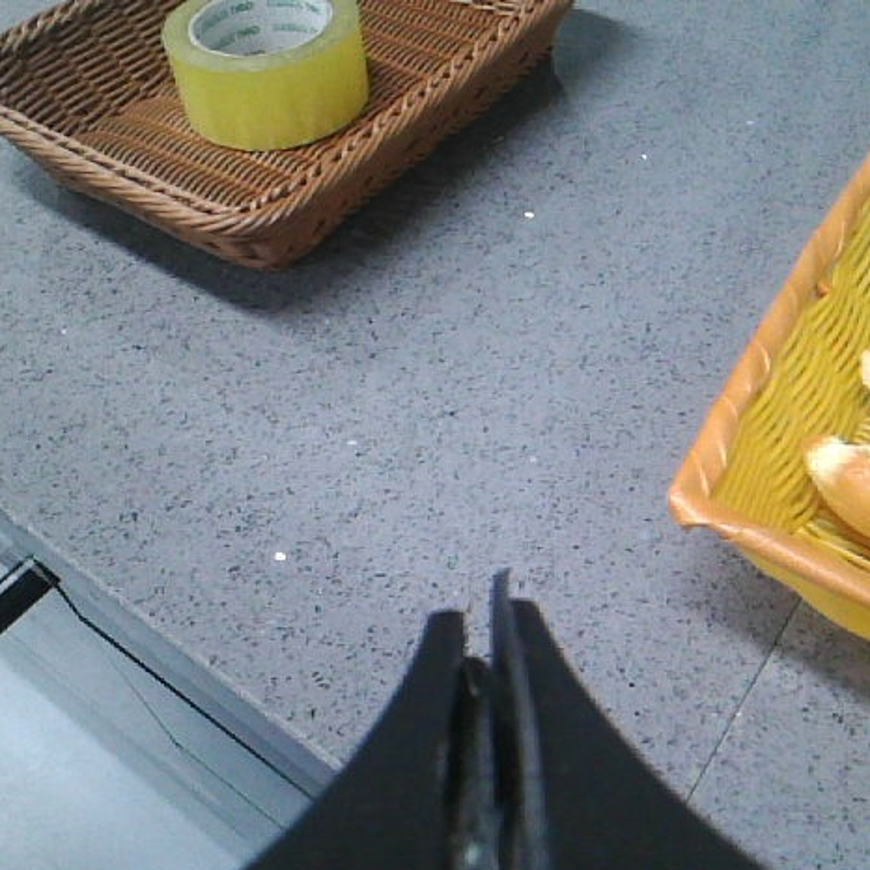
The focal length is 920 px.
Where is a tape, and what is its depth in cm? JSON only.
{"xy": [269, 73], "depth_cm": 49.0}
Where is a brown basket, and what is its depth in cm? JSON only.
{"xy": [73, 84], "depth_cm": 54.4}
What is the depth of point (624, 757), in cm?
7.8
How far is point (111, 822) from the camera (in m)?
1.094
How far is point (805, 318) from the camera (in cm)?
36.2
